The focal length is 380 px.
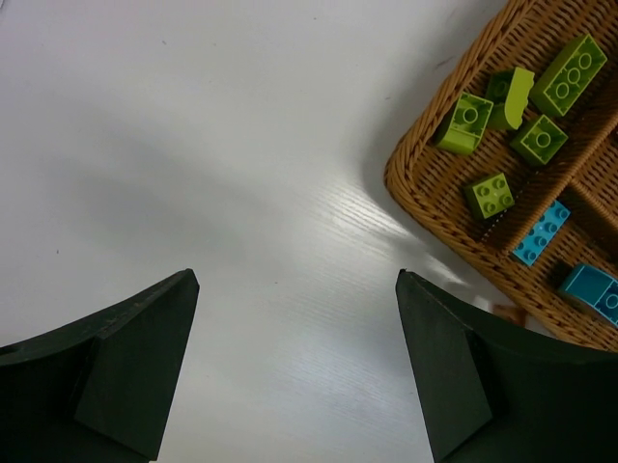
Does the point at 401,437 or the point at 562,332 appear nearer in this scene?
the point at 562,332

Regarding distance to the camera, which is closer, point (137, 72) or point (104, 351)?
point (104, 351)

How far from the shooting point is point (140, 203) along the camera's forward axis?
1.084ft

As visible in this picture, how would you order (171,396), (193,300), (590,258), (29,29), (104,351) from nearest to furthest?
(104,351), (171,396), (193,300), (29,29), (590,258)

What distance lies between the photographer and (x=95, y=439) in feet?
0.262

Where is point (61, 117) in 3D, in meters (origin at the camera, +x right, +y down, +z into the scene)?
(-0.212, -0.097, 0.316)

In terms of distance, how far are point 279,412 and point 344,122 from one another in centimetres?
28.2

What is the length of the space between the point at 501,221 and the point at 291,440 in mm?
291

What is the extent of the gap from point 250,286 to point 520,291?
0.234m

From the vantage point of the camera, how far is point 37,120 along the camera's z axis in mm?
315

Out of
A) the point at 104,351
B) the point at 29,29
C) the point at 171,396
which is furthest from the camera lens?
the point at 29,29

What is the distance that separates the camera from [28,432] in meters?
0.063

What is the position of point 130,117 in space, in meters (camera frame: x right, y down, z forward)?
(-0.156, -0.098, 0.322)

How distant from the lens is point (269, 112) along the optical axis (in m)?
0.333

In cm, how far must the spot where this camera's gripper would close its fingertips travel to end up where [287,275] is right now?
20.4

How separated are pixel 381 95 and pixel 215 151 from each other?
0.516ft

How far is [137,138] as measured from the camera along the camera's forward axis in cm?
32.4

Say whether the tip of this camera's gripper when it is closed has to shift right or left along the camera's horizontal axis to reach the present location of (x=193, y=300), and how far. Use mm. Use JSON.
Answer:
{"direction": "left", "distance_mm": 41}

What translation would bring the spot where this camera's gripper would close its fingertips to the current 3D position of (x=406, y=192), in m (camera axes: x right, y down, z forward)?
(0.079, -0.049, 0.144)

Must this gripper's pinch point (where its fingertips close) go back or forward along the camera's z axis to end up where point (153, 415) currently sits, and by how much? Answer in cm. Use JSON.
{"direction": "back", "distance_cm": 4.0}

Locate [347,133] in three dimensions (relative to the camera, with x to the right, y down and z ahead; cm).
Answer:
(3.1, -8.9, 34.2)

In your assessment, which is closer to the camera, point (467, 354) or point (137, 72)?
point (467, 354)

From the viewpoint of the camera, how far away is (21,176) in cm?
31.8

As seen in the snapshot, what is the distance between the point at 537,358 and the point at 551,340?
0.079 ft

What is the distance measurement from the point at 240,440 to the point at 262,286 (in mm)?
154

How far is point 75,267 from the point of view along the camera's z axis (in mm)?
331

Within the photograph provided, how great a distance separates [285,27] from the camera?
1.071ft
